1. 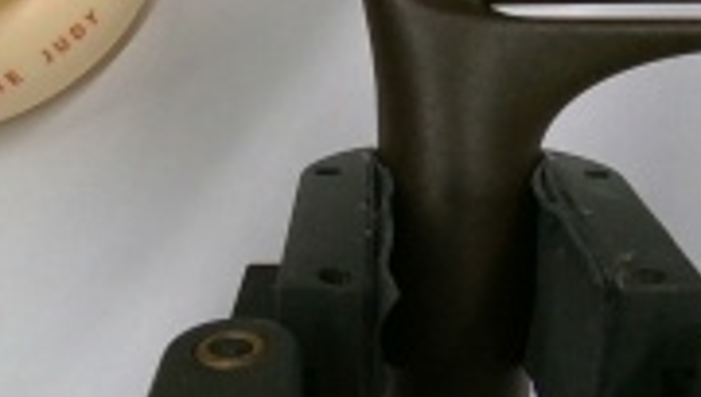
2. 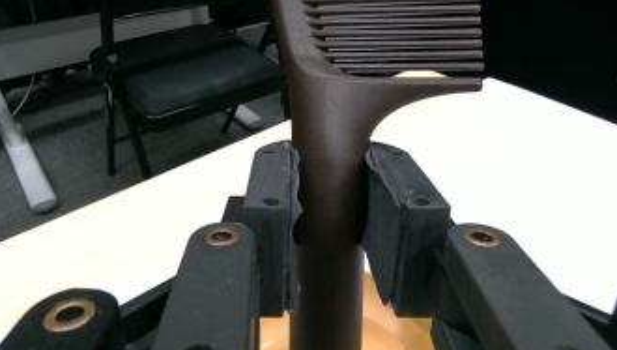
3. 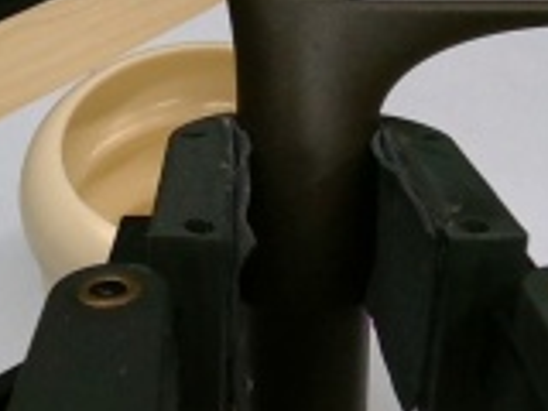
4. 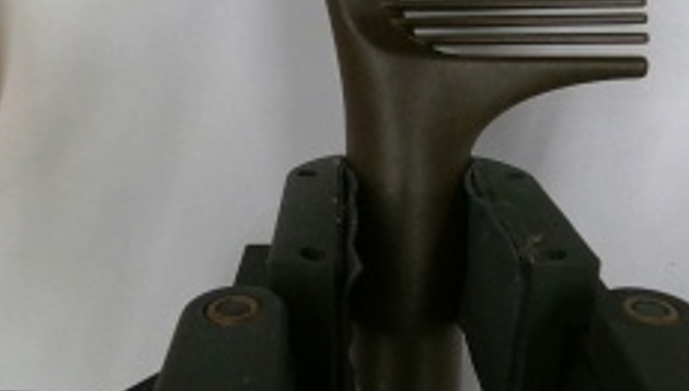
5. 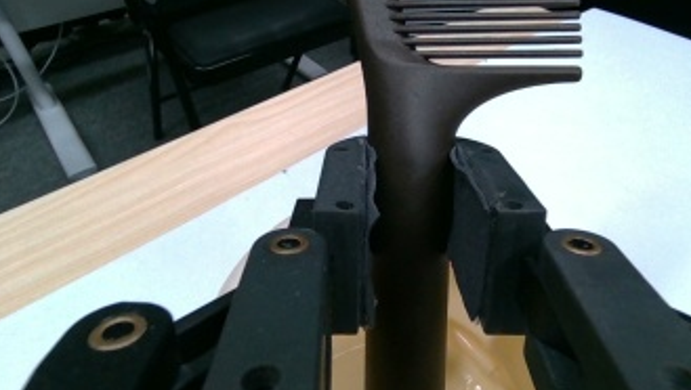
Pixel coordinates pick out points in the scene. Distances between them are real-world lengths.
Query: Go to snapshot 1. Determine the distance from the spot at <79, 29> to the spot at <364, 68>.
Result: 2.3 inches
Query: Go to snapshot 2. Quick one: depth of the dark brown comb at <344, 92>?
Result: 3.8 inches
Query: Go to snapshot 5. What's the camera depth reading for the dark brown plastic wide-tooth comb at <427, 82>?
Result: 3.8 inches
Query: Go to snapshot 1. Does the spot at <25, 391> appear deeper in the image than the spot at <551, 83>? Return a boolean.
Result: True
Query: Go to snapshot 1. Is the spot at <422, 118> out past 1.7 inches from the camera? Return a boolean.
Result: True
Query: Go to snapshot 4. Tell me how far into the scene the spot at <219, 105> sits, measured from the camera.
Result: 5.3 inches
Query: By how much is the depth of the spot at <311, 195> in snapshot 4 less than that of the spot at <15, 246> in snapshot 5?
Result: 7.4 inches
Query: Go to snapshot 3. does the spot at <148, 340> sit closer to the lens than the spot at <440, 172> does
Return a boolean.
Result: True
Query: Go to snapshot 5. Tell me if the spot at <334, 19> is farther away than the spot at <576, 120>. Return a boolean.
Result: True
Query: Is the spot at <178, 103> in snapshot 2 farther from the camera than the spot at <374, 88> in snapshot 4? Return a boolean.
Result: True
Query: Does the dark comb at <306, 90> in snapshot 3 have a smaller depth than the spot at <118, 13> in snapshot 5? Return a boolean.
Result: True
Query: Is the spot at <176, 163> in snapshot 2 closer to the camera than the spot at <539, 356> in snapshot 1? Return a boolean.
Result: False
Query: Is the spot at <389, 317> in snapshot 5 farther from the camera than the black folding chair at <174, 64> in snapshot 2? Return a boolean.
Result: False
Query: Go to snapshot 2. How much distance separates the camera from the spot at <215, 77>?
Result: 38.5 inches
